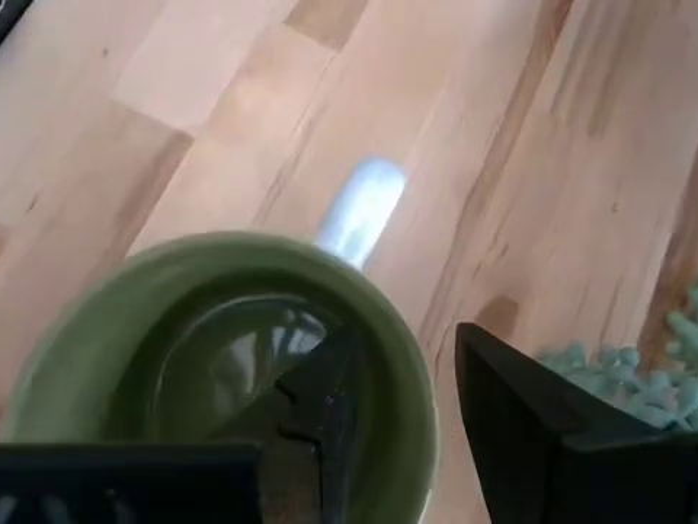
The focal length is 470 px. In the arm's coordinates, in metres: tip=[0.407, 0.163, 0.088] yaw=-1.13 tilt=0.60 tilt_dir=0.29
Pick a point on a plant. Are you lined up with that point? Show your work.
Plant: at (692, 398)
Spot straight below the gripper: (408, 345)
Offset right in the image ≈ 0.096 m
Offset up in the image ≈ -0.013 m
Image right, in the arm's axes = (cos(yaw), sin(yaw)) = (cos(-1.13), sin(-1.13)) = (0.427, -0.904)
Image up, in the arm's axes = (-sin(yaw), cos(yaw)) = (0.904, 0.427)
Move = offset right * image right + offset up * image up = 0.096 * (0.427, -0.904) + (-0.013) * (0.904, 0.427) = (0.029, -0.092) m
New position = tip + move = (0.407, 0.163) + (0.029, -0.092) = (0.436, 0.071) m
Length of the move = sqrt(0.029^2 + (-0.092)^2) = 0.096 m
Lined up (within 0.02 m)? 0.096 >= 0.02, so no
